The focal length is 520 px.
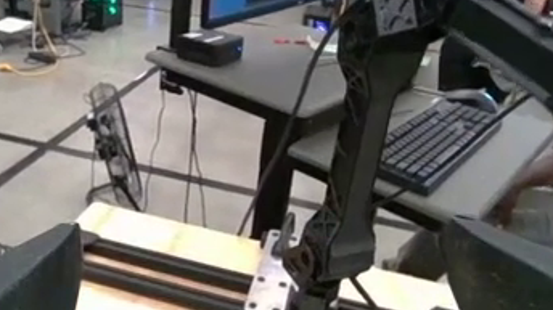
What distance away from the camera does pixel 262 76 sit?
1.137 m

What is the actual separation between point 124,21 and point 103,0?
496 mm

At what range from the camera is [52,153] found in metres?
2.689

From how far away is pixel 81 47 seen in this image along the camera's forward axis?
4359mm

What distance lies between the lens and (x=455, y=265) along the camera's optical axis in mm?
109

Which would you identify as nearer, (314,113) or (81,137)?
(314,113)

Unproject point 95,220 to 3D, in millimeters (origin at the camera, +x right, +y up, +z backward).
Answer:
(-292, -107, -813)

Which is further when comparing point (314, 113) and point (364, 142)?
point (314, 113)

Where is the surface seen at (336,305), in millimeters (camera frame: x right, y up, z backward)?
(76, -197, -696)

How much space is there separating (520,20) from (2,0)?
16.241 feet

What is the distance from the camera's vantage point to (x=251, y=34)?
1.429m

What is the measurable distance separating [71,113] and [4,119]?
0.403 metres

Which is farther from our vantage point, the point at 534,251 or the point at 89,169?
the point at 89,169

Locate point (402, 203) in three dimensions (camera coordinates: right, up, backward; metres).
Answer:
(0.206, -0.080, -0.896)

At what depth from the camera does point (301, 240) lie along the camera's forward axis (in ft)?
2.072

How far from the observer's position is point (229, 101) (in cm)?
107.3

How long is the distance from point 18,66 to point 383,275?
12.362 feet

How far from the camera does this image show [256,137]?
127.32 inches

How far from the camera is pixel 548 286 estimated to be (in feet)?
0.275

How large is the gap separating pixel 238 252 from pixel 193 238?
0.075 meters

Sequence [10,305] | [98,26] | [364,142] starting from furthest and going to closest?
[98,26]
[364,142]
[10,305]

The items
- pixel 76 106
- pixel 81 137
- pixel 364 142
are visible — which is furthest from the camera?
pixel 76 106

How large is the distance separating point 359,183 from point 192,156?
231.3cm
